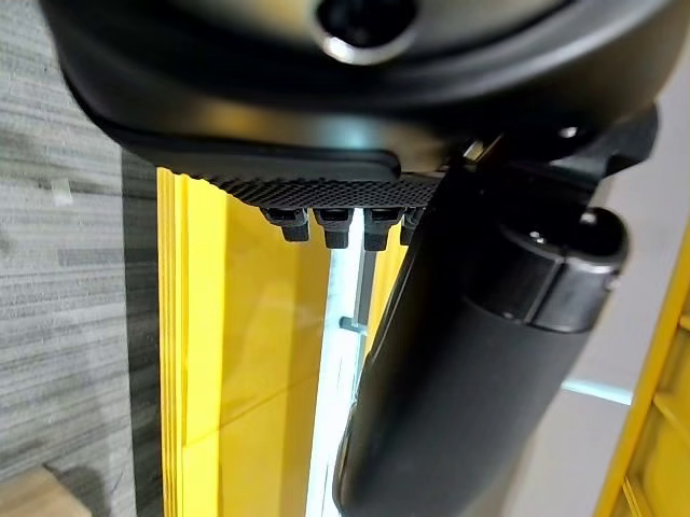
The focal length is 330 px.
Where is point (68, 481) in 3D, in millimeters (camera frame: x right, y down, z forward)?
(-573, 412, 622)

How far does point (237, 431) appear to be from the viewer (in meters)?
0.723

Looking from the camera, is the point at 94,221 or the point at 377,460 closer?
the point at 377,460

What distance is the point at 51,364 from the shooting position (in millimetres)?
567

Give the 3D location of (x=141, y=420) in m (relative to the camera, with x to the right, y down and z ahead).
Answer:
(-0.499, 0.340, 0.740)

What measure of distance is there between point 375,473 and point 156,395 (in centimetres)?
87.5

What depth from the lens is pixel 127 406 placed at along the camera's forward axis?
703 mm

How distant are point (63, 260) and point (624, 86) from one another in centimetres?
74.4

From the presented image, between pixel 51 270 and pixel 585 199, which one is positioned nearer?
pixel 585 199

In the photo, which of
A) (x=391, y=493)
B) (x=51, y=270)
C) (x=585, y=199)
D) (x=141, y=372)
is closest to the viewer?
(x=585, y=199)

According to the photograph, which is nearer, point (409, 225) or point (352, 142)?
point (352, 142)

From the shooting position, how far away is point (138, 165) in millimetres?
619

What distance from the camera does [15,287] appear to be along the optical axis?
504 millimetres

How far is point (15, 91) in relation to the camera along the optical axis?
45.3 cm

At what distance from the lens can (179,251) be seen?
1.659 ft

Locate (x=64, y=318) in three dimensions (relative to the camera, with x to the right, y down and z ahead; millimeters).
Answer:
(-524, 82, 570)

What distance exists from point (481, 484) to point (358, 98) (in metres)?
0.079

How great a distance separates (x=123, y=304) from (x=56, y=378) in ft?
0.536

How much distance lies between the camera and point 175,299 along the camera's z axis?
522mm

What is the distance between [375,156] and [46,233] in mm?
695

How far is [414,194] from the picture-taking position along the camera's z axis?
91mm

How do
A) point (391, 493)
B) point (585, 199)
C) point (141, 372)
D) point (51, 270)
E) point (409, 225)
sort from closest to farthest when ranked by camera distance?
point (585, 199)
point (391, 493)
point (409, 225)
point (51, 270)
point (141, 372)

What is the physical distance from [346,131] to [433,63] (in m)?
0.016
